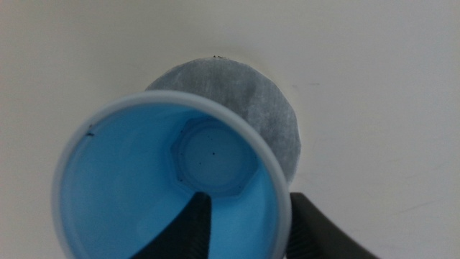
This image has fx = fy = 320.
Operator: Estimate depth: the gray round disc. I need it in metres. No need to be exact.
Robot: 0.16
